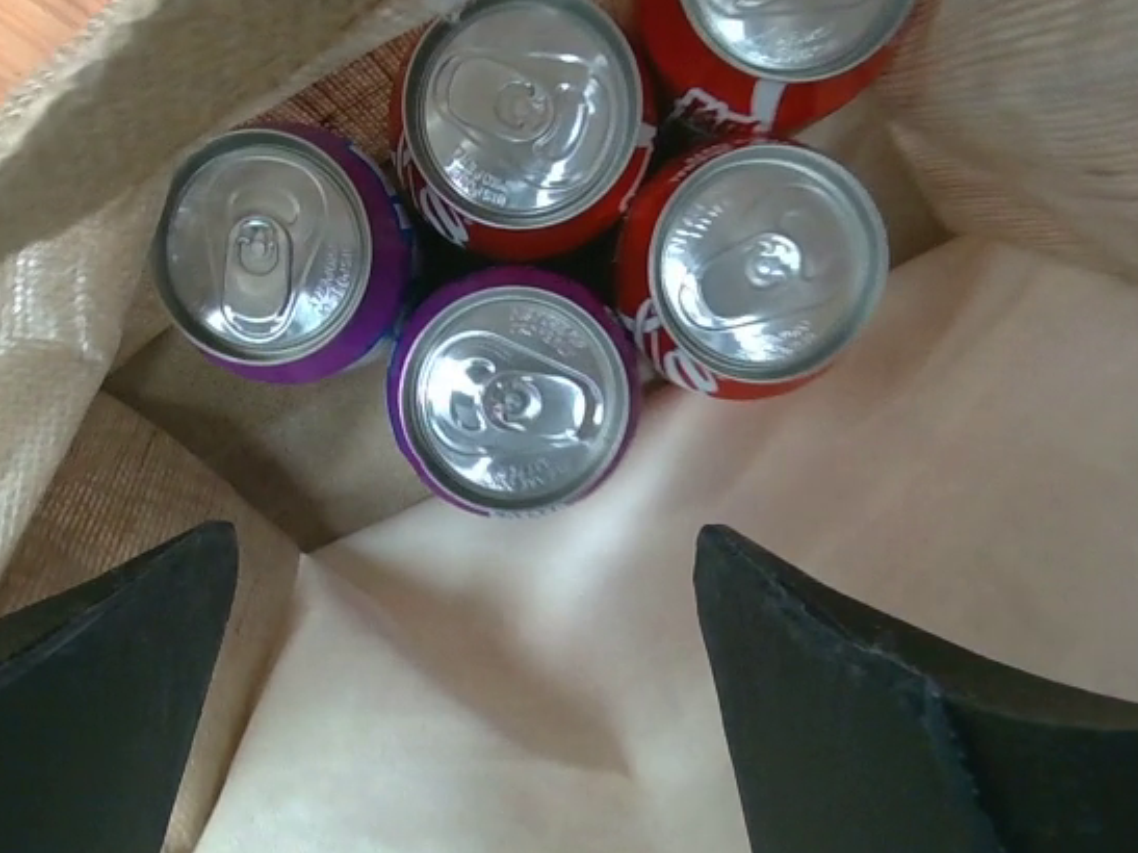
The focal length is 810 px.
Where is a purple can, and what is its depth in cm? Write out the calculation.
Location: (283, 252)
Edge pixels: (283, 127), (283, 381)
Apparent size = 381 - 127 = 254 px
Real size: about 5.8 cm
Depth = focal length * real size / apparent size = 810 * 5.8 / 254 = 18.5 cm
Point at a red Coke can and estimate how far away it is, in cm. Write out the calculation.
Location: (764, 38)
Edge pixels: (645, 41), (889, 41)
Apparent size = 889 - 645 = 244 px
Real size: about 5.3 cm
Depth = focal length * real size / apparent size = 810 * 5.3 / 244 = 17.6 cm
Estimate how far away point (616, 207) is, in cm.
19.0
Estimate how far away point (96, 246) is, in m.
0.161
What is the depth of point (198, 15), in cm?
7.7
